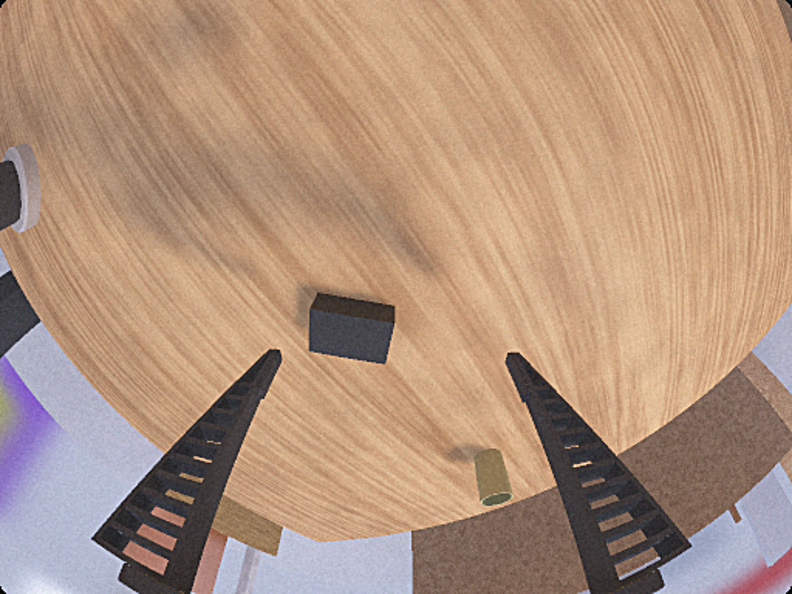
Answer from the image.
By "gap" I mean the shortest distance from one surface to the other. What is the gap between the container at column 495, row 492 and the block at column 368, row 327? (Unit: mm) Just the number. 156
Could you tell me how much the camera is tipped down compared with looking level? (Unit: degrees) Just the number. 62
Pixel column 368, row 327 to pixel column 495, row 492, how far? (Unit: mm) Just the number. 186
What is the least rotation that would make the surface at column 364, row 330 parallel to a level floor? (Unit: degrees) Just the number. 0
